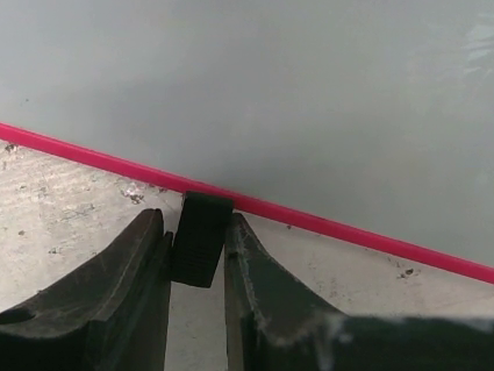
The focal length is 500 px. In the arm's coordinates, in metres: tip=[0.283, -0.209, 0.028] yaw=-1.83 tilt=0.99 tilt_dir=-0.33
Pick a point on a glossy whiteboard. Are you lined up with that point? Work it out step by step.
Glossy whiteboard: pixel (396, 54)
Going straight down, the gripper lands at: (191, 220)
Error right in the picture ≈ 0.069 m
Error up in the picture ≈ 0.057 m
Picture right, in the arm's axes = (cos(yaw), sin(yaw)) = (cos(-1.83), sin(-1.83)) = (-0.256, -0.967)
Picture up, in the arm's axes = (-sin(yaw), cos(yaw)) = (0.967, -0.256)
Move = error right * picture right + error up * picture up = 0.069 * (-0.256, -0.967) + 0.057 * (0.967, -0.256) = (0.037, -0.081) m
New position = tip + move = (0.283, -0.209) + (0.037, -0.081) = (0.320, -0.290) m
Distance to move = sqrt(0.037^2 + (-0.081)^2) = 0.089 m
Lined up (within 0.02 m)? 0.089 >= 0.02, so no
